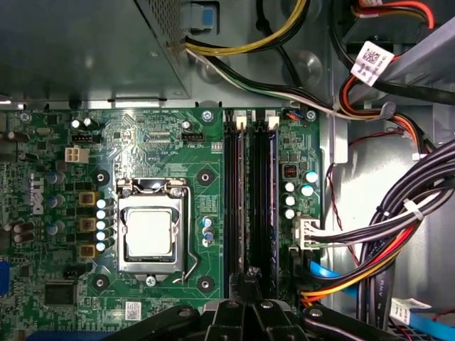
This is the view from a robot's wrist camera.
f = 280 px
Along the camera's viewing axis, the motherboard is 20.1 cm out.
The CPU socket is roughly 4.9 cm across.
Measured from the camera, the CPU socket is 19.4 cm away.
